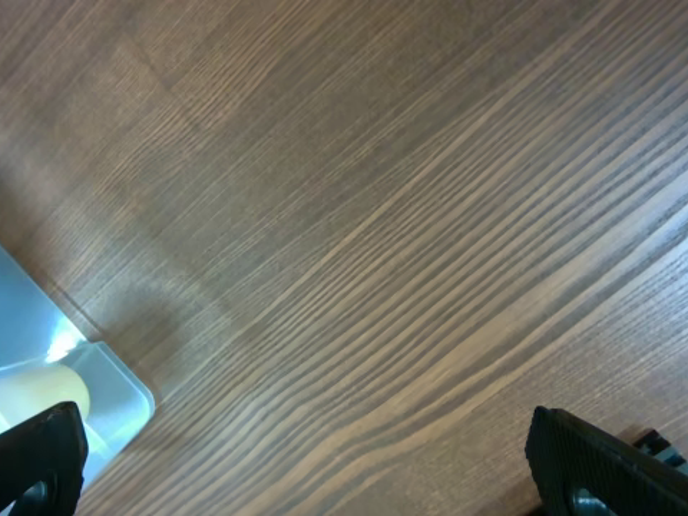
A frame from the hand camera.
How far apart are the spot at (634,288) and the spot at (638,25) in real space, point to point? Answer in m.
I get 0.161 m.
Camera distance of the spot at (638,25)? Answer in m.
The camera is 0.288 m from the spot at (638,25).
From this vantage point, how far off is the spot at (350,328)? Answer in m.
Roughly 0.332 m from the viewpoint.
what is distance of the spot at (634,288) to the camera
Answer in m.
About 0.305 m from the camera.
I want the depth gap: how far behind the spot at (65,462) is the spot at (295,394)? Answer in m.
Roughly 0.260 m.
Between the spot at (295,394) and the spot at (65,462), how far is it? Answer in m.
Looks like 0.268 m.
